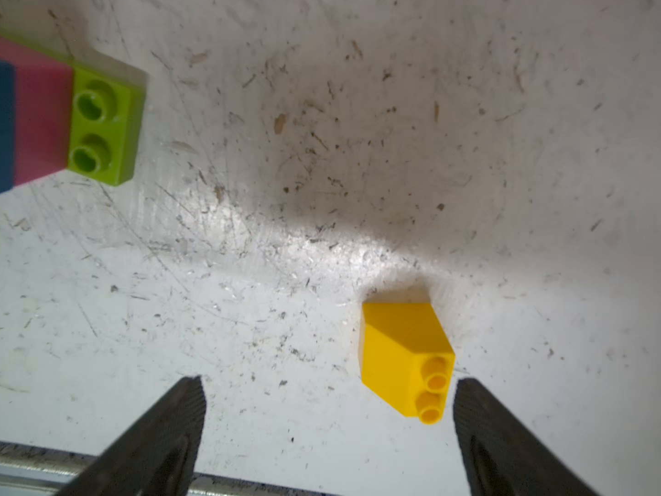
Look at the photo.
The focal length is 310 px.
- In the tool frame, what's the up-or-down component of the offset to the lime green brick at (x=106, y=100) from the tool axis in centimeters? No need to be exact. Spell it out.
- up: eight centimetres
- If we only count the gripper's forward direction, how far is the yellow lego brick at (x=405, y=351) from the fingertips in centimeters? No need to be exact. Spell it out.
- two centimetres
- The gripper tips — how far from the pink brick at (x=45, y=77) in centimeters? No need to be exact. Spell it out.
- twelve centimetres
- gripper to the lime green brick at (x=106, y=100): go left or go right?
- left
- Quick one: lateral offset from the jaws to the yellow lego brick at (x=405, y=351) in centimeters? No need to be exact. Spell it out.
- right: three centimetres
